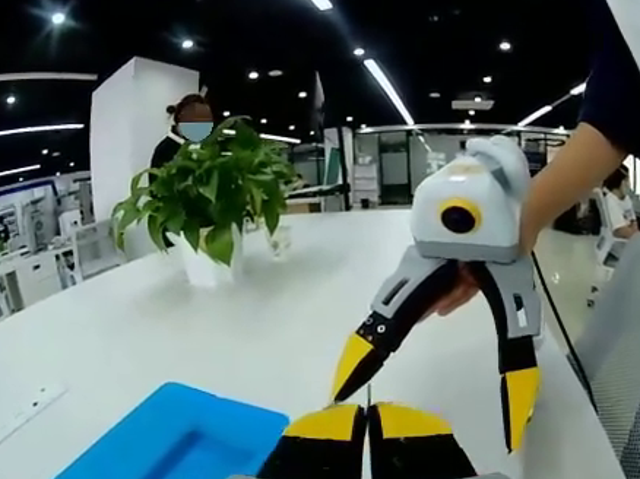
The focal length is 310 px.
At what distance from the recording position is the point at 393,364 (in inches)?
11.78

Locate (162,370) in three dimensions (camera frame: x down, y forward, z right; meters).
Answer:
(0.152, 0.318, -0.197)

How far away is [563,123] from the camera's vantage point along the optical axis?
4384 mm

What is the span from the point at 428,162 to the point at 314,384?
565.3 centimetres

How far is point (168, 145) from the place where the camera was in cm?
130.4

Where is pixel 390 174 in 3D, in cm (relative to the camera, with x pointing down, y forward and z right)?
(-124.9, 566.7, 131.6)

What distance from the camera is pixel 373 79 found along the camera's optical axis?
4362 mm

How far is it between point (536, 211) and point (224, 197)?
1.584 ft

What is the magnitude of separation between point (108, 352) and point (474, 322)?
20.74 inches

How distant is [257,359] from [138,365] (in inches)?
6.66

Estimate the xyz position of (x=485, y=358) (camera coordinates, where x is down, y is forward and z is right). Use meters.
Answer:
(0.127, 0.278, 0.175)

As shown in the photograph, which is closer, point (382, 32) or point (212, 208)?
point (212, 208)

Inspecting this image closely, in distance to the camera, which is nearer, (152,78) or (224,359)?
(224,359)

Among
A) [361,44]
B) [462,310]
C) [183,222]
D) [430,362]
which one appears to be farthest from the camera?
[361,44]

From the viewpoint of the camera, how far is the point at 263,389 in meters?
0.281

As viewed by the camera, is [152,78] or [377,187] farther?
[377,187]

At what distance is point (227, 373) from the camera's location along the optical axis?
1.022ft

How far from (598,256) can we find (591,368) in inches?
86.39

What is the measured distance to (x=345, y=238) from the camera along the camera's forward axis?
0.988 m

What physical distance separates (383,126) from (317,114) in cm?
415.9

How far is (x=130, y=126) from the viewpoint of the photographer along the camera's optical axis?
259.8cm

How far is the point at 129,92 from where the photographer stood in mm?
2530

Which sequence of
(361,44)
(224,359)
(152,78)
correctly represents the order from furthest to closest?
(361,44) → (152,78) → (224,359)
